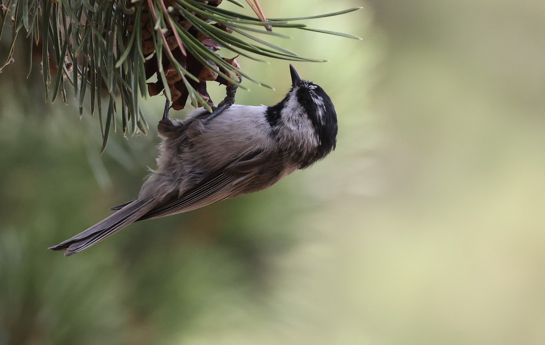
[request] Along its longest axis, how long is the mountain chickadee?
[reply] 0.122m
[request] At what distance from the camera does the mountain chickadee appear?
[reply] 0.298m
